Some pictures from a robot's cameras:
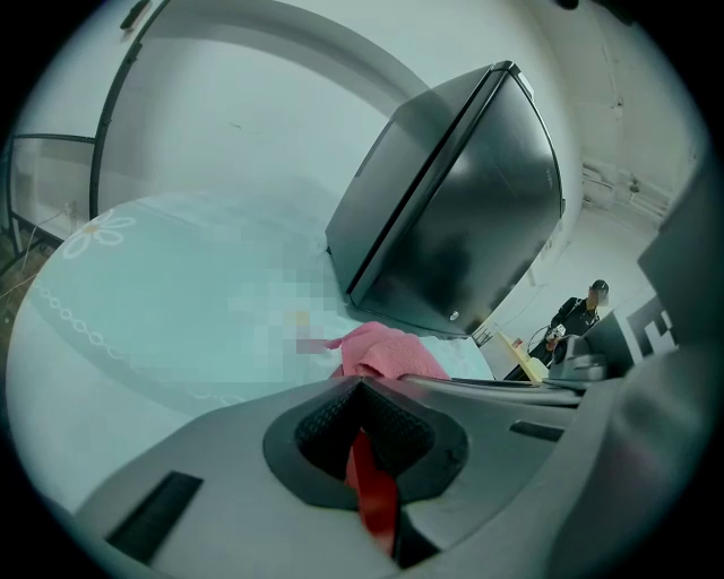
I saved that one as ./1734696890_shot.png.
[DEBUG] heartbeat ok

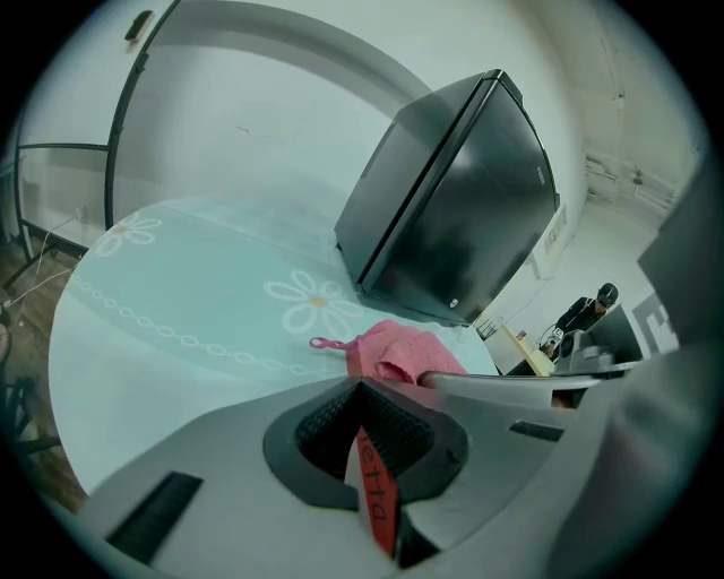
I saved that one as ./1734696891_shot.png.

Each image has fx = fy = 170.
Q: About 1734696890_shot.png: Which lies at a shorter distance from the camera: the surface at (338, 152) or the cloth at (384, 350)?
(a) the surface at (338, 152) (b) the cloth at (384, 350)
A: (b)
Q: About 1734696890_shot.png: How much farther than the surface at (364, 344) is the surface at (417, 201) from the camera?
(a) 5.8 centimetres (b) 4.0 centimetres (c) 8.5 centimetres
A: (a)
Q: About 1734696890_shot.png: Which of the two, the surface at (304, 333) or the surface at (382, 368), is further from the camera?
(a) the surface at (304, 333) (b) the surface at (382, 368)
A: (a)
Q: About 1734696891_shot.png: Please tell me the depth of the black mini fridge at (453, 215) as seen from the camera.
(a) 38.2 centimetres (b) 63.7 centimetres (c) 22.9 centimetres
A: (c)
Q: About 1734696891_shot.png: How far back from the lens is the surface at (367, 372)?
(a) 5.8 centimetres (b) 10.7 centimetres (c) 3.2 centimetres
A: (b)
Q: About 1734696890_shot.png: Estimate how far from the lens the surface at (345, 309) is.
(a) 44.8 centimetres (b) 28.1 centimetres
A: (b)
